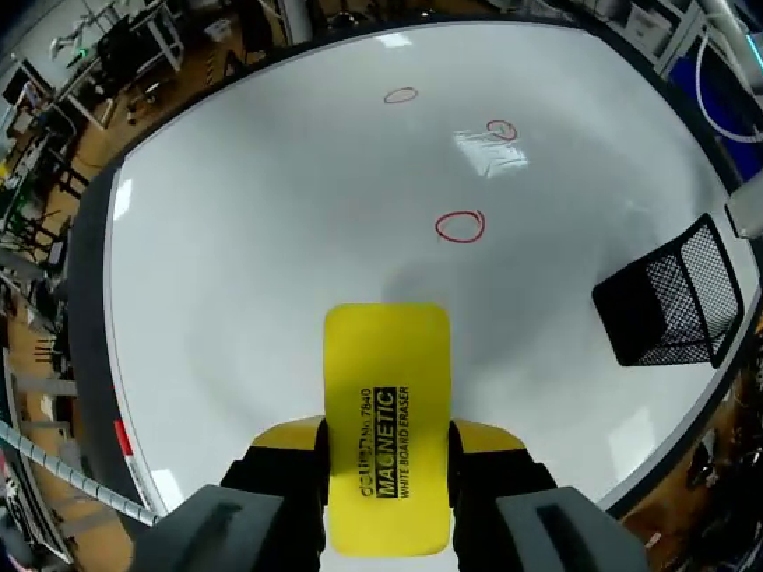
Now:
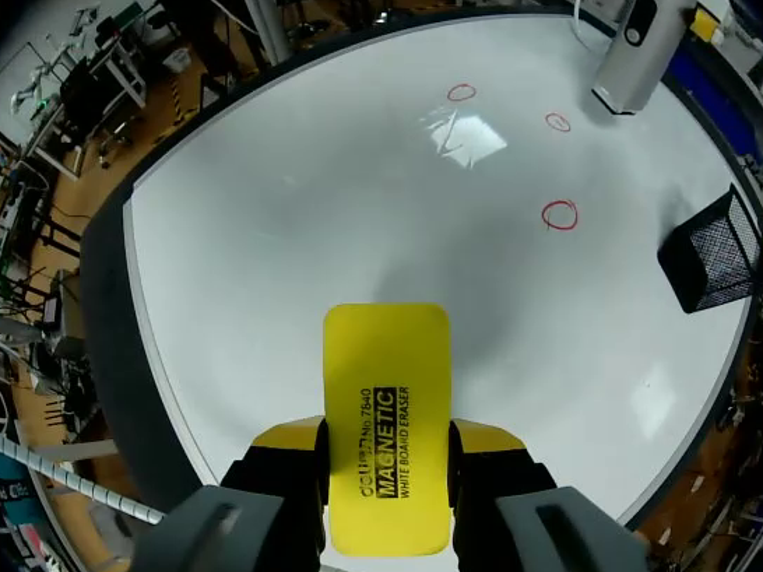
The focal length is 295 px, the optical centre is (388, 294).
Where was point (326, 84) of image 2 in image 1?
[284, 84]
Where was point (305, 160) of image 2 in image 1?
[241, 155]
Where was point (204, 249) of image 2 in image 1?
[156, 223]
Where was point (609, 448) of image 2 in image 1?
hidden
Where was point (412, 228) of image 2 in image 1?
[299, 225]
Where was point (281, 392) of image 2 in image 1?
[177, 346]
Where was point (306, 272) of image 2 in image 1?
[212, 252]
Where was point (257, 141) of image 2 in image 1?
[215, 134]
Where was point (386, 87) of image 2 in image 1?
[332, 89]
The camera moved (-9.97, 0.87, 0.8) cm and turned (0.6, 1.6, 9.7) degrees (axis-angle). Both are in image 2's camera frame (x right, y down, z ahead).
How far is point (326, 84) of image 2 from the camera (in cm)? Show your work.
In image 1: (284, 84)
Lens distortion: too large to triangulate
Depth ≈ 25.3 cm
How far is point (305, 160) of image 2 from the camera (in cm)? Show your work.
In image 1: (241, 155)
Lens distortion: too large to triangulate
Depth ≈ 22.8 cm
